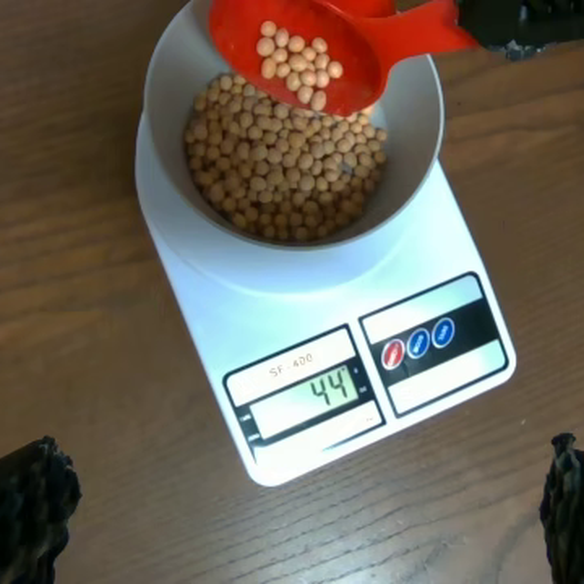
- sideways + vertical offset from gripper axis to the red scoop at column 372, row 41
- Right 2.1 centimetres; up 7.0 centimetres
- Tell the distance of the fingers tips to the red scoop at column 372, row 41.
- 15.1 centimetres
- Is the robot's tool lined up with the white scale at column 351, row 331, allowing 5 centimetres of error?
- Nope
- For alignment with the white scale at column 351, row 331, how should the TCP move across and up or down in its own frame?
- Right 1.9 centimetres; down 6.2 centimetres
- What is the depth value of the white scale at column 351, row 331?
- 26.5 centimetres
